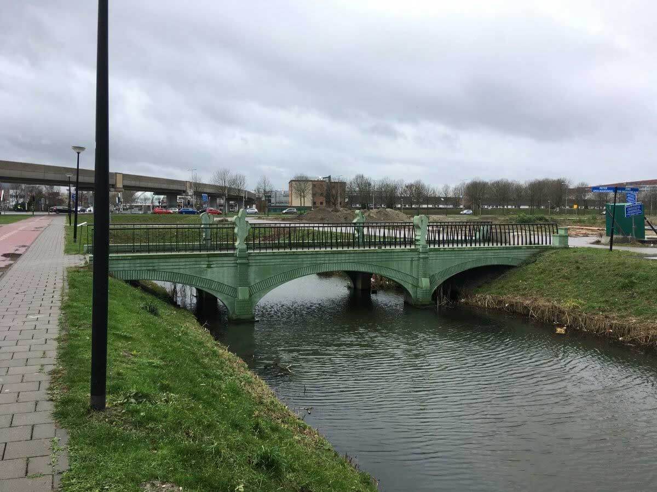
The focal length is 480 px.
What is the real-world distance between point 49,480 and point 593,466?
803cm

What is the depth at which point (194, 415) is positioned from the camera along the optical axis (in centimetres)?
569

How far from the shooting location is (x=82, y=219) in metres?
44.9

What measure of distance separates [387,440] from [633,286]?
1302 centimetres

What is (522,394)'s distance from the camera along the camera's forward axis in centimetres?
1095

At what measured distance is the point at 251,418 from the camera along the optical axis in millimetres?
6594

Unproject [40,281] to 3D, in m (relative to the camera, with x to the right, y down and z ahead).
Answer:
(-7.52, 0.92, 12.59)

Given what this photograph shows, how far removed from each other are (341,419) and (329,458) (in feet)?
9.48

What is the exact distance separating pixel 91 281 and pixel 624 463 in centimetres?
1248

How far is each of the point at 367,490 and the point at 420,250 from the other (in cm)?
1426

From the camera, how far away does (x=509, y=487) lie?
7.30 metres

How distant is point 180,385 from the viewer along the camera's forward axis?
667cm

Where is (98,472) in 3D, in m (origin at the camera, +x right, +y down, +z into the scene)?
(-1.90, 1.88, 3.99)

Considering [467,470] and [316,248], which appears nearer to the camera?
[467,470]

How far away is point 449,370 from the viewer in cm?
1255

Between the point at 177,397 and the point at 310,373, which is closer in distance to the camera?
the point at 177,397

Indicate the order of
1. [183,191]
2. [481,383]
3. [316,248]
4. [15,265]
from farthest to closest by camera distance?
[183,191], [316,248], [15,265], [481,383]

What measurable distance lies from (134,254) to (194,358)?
813 centimetres

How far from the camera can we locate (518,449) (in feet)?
27.8

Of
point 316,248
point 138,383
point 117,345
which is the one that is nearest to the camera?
point 138,383

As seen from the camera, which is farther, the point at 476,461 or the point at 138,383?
the point at 476,461

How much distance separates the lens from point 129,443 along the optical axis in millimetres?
4535

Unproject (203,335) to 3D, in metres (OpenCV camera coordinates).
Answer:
(-3.13, 2.25, 12.14)
